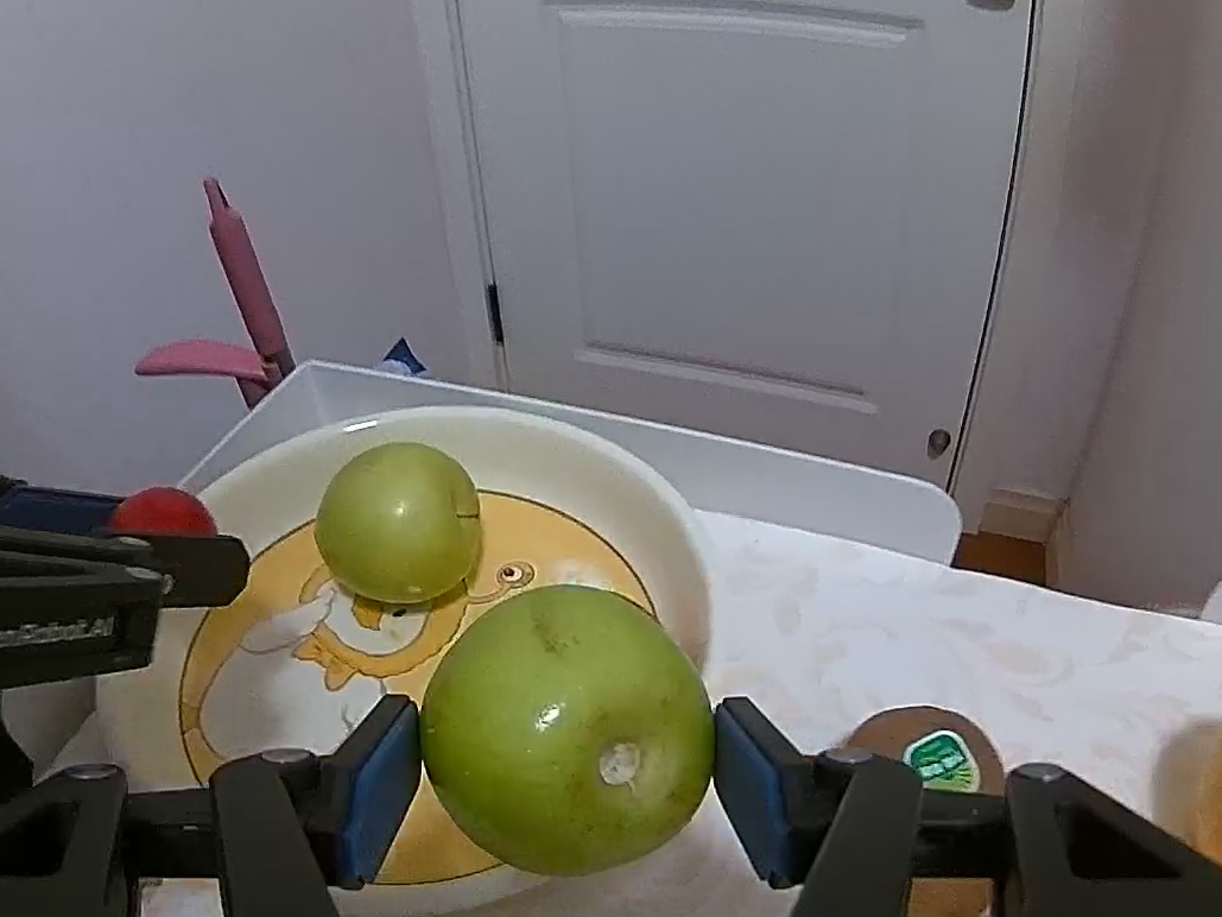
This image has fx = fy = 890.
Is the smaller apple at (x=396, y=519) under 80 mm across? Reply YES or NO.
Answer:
YES.
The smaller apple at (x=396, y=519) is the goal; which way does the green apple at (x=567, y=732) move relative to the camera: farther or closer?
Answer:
Farther.
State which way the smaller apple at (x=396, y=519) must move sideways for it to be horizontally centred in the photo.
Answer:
Right.
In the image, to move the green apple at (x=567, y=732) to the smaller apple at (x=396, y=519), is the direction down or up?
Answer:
Up.
